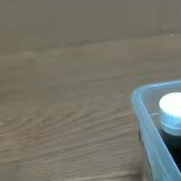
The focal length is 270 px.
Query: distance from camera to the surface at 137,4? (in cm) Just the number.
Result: 59.2
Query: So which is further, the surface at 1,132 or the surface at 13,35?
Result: surface at 13,35
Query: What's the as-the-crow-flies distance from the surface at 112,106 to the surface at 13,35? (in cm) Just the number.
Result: 30.8
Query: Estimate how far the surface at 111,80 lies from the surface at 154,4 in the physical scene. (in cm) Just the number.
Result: 23.4
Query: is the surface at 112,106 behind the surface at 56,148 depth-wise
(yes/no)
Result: Yes
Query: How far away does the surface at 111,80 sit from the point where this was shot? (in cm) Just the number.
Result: 47.5
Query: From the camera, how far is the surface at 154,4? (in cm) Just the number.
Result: 59.6
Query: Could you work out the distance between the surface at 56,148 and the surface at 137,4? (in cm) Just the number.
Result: 38.7
